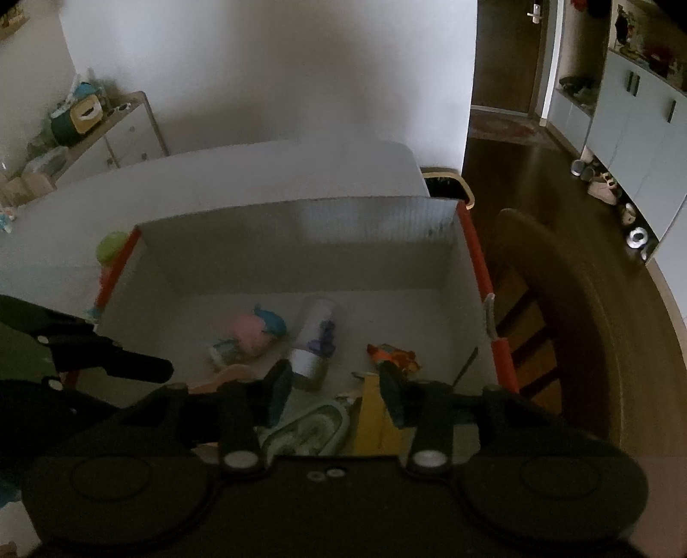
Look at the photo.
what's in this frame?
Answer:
A black gripper is over an open white box with red edges holding a few small items, on a white table in a home with a wooden chair and cabinets nearby.
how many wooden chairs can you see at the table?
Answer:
one
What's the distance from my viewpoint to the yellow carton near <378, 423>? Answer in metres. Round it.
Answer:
About 0.20 metres
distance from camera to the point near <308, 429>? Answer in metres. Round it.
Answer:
About 0.22 metres
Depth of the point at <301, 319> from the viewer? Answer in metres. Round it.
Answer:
About 0.29 metres
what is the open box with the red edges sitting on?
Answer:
a white table
